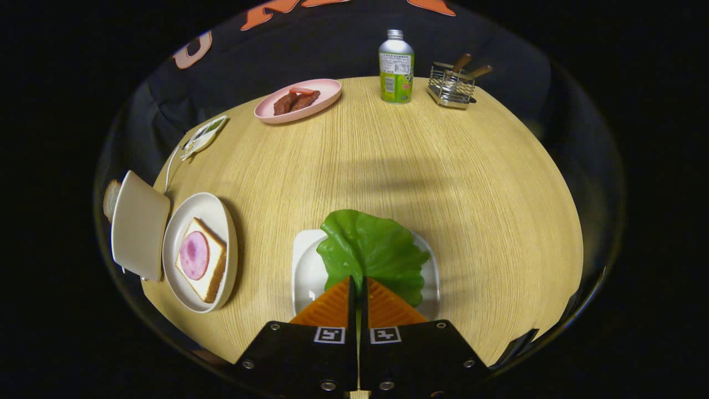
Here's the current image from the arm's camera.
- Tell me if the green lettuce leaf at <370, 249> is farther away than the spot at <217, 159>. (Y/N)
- N
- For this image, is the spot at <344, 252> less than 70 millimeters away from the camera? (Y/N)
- N
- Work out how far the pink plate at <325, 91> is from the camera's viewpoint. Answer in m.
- around 0.335 meters
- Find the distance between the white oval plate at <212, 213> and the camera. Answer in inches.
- around 7.9 inches
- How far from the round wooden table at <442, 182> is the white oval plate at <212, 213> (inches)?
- around 12.5 inches
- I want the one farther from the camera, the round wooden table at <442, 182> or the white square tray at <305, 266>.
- the round wooden table
